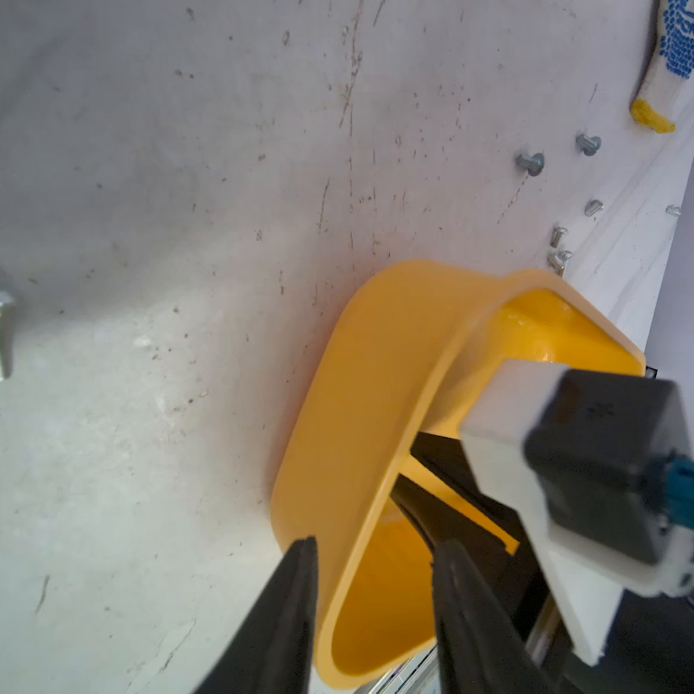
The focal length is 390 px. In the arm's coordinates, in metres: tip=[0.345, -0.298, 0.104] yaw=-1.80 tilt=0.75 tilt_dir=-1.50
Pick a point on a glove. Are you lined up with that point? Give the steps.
Glove: pixel (685, 41)
Going straight down, the gripper lands at: (240, 432)
Gap right in the picture ≈ 0.354 m
Gap up in the picture ≈ 0.203 m
Picture right, in the arm's axes = (cos(yaw), sin(yaw)) = (cos(-1.80), sin(-1.80)) = (-0.227, -0.974)
Picture up, in the arm's axes = (-sin(yaw), cos(yaw)) = (0.974, -0.227)
Move = gap right × picture right + gap up × picture up = 0.354 × (-0.227, -0.974) + 0.203 × (0.974, -0.227) = (0.117, -0.391) m
Goal = tip + move = (0.345, -0.298) + (0.117, -0.391) = (0.462, -0.689) m
Length of the move = √(0.117² + (-0.391)²) = 0.408 m
Lined up (within 0.02 m)? 0.408 ≥ 0.02, so no
